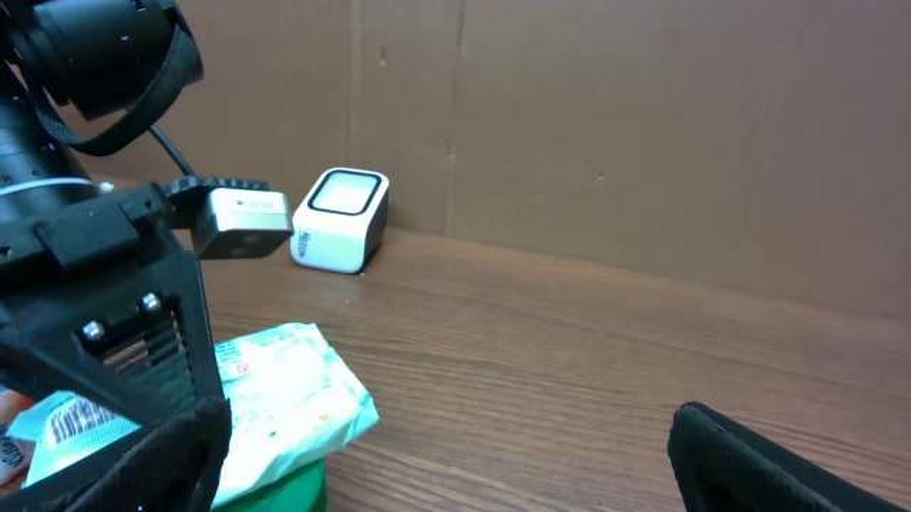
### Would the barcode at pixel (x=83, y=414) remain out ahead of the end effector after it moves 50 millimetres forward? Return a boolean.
true

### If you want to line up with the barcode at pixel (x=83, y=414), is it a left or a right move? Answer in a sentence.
Relative to the gripper, the barcode at pixel (x=83, y=414) is on the left.

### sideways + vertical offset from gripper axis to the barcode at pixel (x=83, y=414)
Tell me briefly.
Go 145 millimetres to the left and 61 millimetres down.

